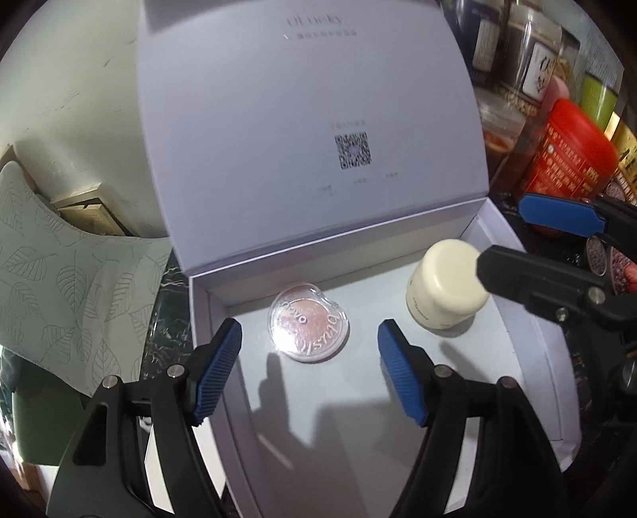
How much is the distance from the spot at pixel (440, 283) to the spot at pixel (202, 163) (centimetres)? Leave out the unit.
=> 14.5
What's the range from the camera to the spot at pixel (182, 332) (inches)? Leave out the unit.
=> 6.8
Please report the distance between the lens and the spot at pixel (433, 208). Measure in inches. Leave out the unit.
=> 5.1
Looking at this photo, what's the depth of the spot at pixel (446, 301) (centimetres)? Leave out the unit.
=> 12.8
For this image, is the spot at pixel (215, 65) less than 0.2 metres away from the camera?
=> yes
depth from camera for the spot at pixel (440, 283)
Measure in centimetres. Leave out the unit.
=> 13.0
